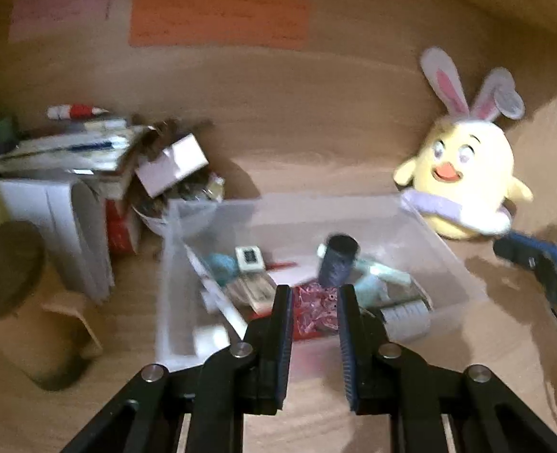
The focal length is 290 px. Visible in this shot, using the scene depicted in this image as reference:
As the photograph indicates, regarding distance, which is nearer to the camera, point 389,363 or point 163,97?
point 389,363

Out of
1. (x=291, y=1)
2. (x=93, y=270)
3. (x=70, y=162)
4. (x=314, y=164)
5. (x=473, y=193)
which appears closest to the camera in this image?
(x=70, y=162)

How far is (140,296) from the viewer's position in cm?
26.8

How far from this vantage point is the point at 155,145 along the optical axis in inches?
10.09

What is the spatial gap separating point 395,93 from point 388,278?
26.0cm

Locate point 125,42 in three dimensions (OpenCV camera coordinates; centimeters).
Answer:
(-17.9, -20.0, 24.9)

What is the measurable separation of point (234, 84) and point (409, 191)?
0.911 feet

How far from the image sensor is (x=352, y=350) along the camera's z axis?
79mm

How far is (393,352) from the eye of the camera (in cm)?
7.4

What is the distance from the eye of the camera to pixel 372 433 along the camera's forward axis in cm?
18.0

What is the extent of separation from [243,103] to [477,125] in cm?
30.9

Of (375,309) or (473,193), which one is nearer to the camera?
(375,309)

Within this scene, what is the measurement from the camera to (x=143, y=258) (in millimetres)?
308

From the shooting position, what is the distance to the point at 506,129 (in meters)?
0.34

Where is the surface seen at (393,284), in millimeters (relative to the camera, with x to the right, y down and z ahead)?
(124, 64, 298)

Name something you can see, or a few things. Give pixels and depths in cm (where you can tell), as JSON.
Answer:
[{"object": "cardboard tube", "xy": [16, 289]}, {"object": "dark cylinder", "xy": [339, 265], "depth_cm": 21.4}, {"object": "clear plastic bin", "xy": [442, 246]}]

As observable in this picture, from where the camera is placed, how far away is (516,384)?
195 mm

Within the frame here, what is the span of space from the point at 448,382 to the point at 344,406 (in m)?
0.17
